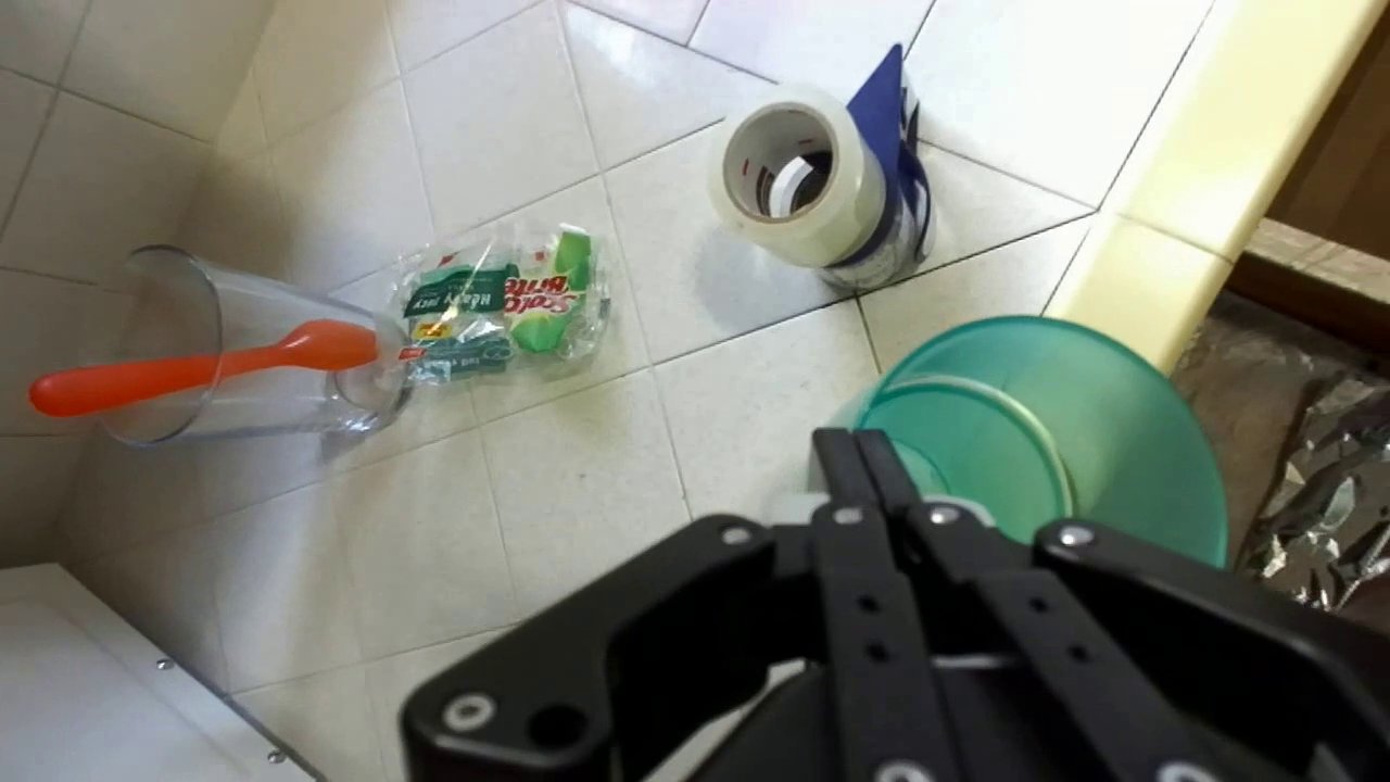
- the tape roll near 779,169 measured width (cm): 5.5
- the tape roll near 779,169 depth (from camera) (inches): 12.5
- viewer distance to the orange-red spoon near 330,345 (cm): 41.2
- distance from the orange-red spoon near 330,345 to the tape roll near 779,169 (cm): 25.0
